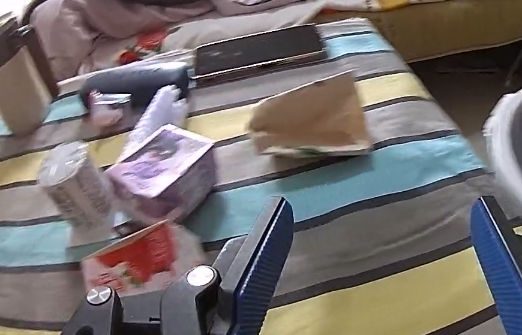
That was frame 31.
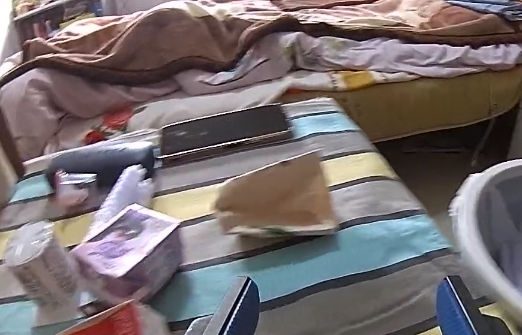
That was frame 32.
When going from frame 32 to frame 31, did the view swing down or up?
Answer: down
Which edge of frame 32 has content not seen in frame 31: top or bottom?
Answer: top
